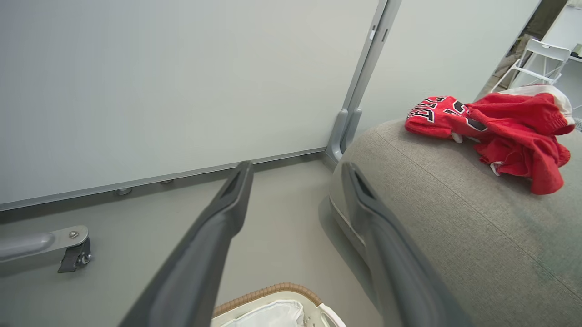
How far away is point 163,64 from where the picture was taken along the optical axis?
42.9 centimetres

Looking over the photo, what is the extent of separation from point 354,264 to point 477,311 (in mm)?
291

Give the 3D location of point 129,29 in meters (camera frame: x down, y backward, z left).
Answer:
(-0.219, -0.369, 0.283)

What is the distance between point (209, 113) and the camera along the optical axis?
0.539 m

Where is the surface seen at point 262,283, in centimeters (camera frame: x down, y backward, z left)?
(28.9, -49.1, 6.8)

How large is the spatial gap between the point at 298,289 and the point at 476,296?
0.265m

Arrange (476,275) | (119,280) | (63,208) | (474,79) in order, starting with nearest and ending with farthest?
(476,275) < (119,280) < (63,208) < (474,79)

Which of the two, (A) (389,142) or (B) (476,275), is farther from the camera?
(A) (389,142)

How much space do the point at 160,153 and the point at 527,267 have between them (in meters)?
0.711

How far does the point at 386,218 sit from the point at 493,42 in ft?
4.592

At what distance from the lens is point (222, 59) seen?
18.82 inches

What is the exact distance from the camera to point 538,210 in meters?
0.315

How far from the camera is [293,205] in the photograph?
2.262 feet

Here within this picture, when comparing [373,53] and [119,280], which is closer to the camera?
[119,280]

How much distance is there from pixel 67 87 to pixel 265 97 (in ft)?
1.304

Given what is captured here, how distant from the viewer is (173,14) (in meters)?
0.389

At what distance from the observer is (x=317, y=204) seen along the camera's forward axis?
0.714 m

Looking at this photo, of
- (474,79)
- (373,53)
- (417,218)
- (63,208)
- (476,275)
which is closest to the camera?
(476,275)

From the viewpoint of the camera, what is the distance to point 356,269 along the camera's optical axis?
1.846 feet

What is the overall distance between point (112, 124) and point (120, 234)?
0.866 ft

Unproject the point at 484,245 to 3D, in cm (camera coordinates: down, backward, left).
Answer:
(13.1, -30.9, -28.0)

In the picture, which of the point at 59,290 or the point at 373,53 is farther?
the point at 373,53

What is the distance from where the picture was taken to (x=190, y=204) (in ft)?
2.026
